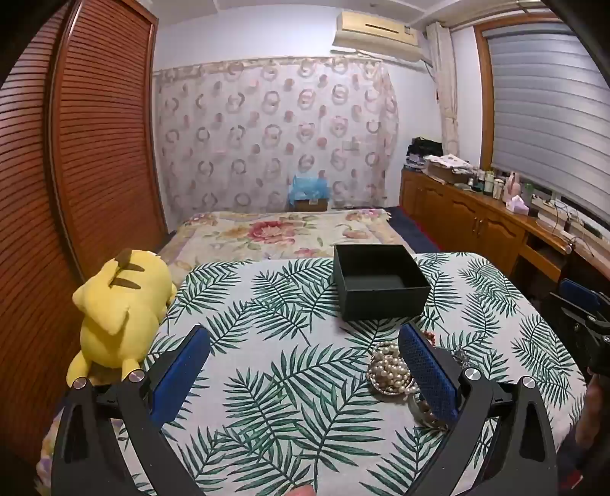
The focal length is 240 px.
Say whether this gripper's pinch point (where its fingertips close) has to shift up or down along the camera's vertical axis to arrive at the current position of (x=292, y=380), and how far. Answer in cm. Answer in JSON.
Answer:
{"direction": "down", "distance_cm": 10.3}

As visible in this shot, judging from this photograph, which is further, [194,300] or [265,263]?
[265,263]

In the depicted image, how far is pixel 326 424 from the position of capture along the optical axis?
195 millimetres

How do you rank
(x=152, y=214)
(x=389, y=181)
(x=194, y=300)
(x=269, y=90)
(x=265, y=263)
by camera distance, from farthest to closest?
(x=389, y=181)
(x=269, y=90)
(x=152, y=214)
(x=265, y=263)
(x=194, y=300)

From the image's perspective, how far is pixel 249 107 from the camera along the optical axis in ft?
5.69

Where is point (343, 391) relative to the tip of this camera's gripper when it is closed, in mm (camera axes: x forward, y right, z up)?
(99, 43, -111)

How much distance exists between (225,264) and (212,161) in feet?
6.14

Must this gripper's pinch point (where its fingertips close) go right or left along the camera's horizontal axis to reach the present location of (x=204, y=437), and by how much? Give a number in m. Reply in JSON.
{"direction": "left", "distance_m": 0.102}

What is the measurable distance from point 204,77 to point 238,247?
1.73 m

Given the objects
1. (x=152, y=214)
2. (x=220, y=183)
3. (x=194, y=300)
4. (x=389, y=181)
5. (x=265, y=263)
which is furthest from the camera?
(x=389, y=181)

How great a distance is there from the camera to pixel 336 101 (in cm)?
179.8

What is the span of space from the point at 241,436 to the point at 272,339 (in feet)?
0.46

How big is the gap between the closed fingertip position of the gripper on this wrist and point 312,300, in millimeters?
235

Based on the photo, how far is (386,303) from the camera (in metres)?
0.31

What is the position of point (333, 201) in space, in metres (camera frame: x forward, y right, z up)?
(2.258, 0.281, 0.579)

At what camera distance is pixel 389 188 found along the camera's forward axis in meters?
2.27

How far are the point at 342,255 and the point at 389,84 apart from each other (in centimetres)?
226.9

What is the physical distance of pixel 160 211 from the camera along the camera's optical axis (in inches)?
46.52

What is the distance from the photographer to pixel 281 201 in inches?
87.20

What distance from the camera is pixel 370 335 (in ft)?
0.98

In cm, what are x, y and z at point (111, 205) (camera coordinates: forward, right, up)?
(70.5, -79.9, 22.4)

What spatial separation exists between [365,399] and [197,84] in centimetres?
241.3

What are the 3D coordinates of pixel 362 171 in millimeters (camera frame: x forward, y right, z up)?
(2136, 565, 860)

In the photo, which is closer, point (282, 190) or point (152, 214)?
point (152, 214)

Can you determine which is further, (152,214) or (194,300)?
(152,214)

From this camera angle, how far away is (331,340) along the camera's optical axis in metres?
0.29

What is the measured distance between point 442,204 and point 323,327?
1803 mm
